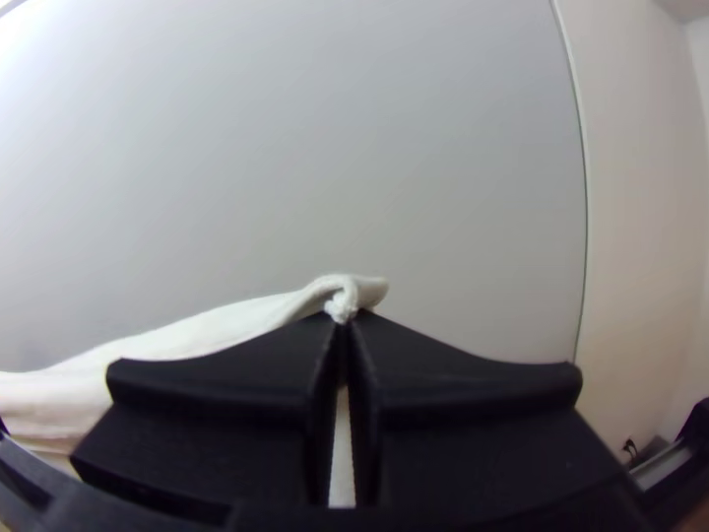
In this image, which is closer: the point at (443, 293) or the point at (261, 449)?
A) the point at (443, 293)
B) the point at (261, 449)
B
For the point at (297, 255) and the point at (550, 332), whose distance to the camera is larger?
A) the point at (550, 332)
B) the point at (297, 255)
A
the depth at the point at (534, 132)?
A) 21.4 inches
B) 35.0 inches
A
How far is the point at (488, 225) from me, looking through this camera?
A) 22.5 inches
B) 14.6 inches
A
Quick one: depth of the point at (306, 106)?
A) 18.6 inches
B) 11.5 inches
A
